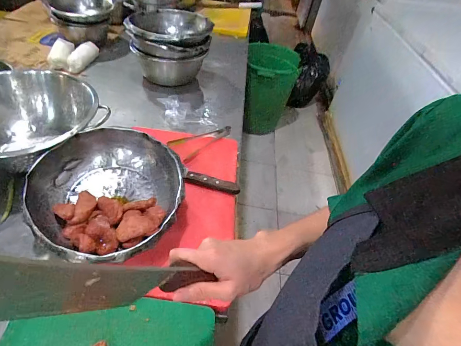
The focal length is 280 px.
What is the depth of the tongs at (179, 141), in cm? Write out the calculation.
Edges: (166, 144), (231, 127)
True span: about 18.1 cm
Span in the image = sqrt((231 - 166)^2 + (144 - 127)^2) = 67 px
Distance = focal length * true span / span in the image = 280 * 18.1 / 67 = 75.6 cm
